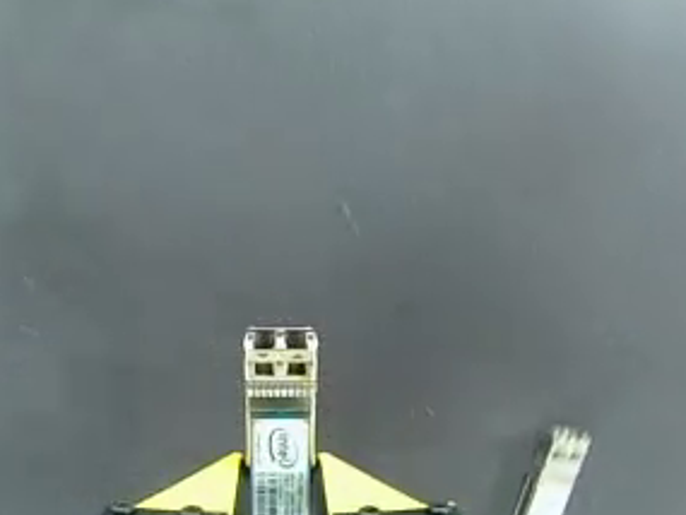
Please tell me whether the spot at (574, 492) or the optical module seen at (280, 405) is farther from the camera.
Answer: spot at (574, 492)
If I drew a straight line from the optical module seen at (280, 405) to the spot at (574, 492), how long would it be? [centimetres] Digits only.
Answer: 11.5
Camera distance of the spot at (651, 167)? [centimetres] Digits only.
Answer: 16.5
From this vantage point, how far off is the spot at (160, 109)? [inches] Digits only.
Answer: 5.9
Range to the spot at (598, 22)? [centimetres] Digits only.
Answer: 17.1
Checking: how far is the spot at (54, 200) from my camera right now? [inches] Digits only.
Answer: 5.6
